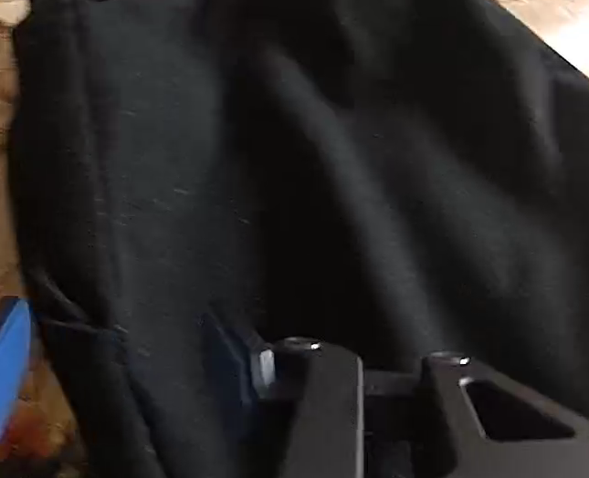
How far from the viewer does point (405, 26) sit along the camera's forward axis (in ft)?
0.82

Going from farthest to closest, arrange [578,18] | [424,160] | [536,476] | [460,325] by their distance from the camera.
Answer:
[578,18], [424,160], [460,325], [536,476]

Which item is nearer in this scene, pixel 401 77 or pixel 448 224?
pixel 448 224

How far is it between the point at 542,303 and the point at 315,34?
129 mm

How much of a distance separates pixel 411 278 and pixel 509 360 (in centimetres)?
3.5

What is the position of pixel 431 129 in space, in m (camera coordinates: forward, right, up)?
(0.229, 0.048, 0.036)

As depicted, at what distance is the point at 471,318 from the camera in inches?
6.94

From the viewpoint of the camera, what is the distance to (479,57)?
0.24m

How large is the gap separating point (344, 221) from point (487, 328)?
0.160 feet

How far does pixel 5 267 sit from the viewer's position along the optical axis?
20.6 cm

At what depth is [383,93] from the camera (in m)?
0.23

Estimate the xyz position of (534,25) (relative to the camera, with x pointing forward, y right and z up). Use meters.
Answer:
(0.312, 0.125, 0.099)

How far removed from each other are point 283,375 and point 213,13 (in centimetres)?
18.2

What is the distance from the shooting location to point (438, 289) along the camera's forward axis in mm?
182

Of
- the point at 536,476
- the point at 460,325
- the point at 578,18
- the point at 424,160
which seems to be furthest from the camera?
the point at 578,18

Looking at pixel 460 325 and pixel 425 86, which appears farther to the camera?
pixel 425 86

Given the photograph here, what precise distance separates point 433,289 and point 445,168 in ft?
0.17

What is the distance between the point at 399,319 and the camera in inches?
6.65

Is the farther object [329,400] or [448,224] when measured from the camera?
[448,224]

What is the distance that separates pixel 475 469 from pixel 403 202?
0.13m

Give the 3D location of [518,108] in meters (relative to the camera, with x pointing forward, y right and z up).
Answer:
(0.227, 0.080, 0.042)

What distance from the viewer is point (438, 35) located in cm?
24.6

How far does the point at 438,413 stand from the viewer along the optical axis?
8.2 centimetres
